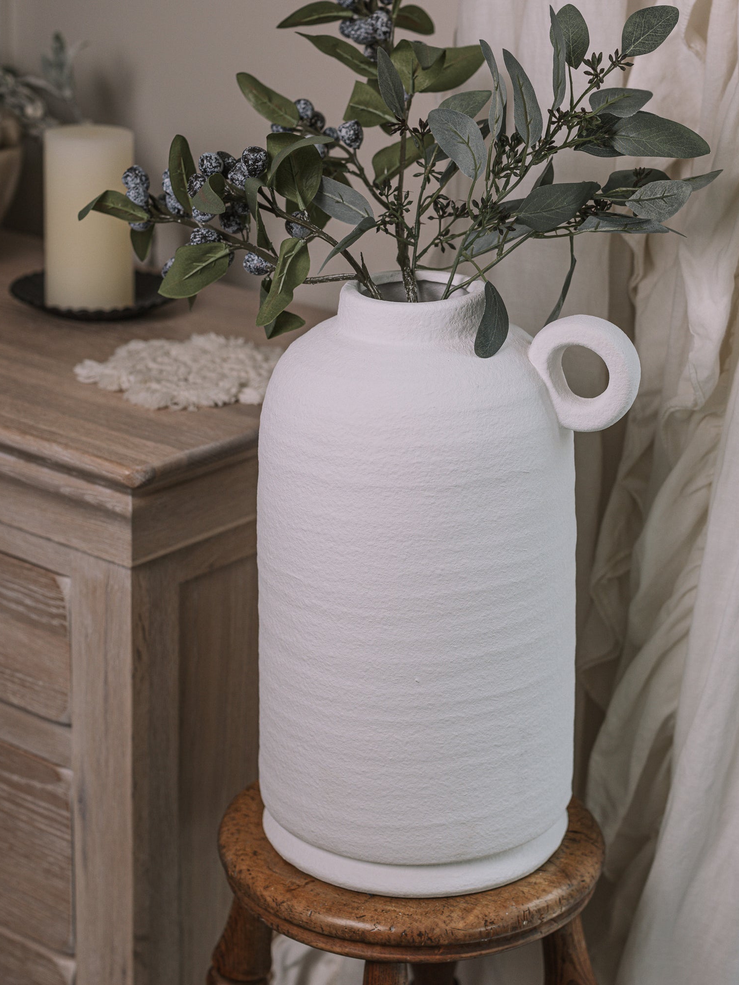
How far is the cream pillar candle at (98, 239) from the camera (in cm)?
117.9
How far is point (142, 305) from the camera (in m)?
1.23
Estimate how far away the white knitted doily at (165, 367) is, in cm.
104.2
